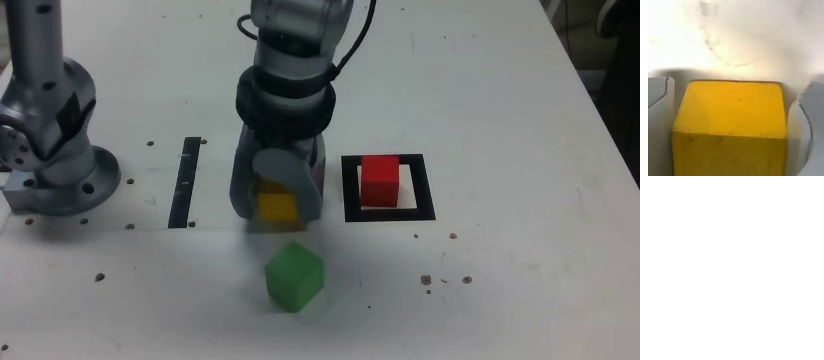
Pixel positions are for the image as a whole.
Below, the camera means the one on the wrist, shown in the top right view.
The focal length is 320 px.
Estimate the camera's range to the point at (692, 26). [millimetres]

139 mm, roughly.

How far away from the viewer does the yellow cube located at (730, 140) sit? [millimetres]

Estimated at 112 mm.

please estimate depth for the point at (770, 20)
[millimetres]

136 mm from the camera.

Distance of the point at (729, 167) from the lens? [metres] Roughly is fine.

The depth is 0.12 m.

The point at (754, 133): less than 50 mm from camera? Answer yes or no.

no

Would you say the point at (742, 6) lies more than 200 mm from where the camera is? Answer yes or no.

no

